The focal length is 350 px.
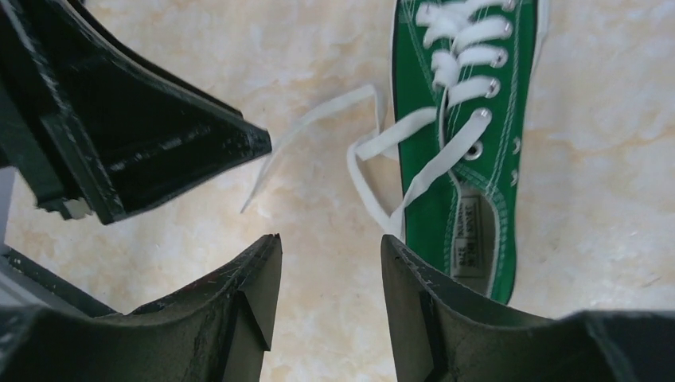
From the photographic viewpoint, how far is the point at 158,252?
0.352 m

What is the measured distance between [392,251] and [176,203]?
288 millimetres

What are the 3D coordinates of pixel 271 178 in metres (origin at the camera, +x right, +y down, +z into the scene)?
(-0.057, -0.013, 0.297)

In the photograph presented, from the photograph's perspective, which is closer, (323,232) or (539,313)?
(539,313)

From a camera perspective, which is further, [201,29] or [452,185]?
[201,29]

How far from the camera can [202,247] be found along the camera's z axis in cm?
32.7

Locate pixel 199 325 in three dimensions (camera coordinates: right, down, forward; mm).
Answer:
(-24, 23, 60)

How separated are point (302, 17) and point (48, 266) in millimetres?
439

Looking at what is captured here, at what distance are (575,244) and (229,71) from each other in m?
0.306

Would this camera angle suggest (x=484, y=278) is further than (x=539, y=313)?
No

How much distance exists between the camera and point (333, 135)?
0.897ft

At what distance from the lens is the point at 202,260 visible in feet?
1.072

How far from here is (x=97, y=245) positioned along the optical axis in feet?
1.293

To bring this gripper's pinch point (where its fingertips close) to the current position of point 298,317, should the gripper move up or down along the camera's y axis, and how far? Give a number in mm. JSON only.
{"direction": "down", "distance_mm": 81}

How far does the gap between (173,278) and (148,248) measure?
0.047 m

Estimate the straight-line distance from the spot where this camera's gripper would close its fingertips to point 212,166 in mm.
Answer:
72

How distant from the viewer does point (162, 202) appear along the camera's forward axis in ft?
0.519

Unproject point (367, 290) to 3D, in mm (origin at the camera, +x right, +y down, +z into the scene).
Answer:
(22, 73, 258)

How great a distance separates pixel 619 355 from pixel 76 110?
16.4 cm

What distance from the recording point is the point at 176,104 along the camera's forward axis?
15.0 centimetres

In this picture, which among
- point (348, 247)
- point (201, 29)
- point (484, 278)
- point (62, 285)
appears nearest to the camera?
point (484, 278)

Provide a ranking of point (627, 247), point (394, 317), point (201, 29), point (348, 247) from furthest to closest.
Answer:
point (201, 29), point (348, 247), point (627, 247), point (394, 317)

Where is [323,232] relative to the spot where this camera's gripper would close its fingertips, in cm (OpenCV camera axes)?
(-0.7, 1.1, 12.6)

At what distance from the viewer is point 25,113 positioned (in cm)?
12.2

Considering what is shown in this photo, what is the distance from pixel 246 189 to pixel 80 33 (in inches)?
7.73

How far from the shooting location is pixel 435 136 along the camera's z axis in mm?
193

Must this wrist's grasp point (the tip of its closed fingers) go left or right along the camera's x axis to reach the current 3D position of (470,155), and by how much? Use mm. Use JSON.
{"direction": "right", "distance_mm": 69}
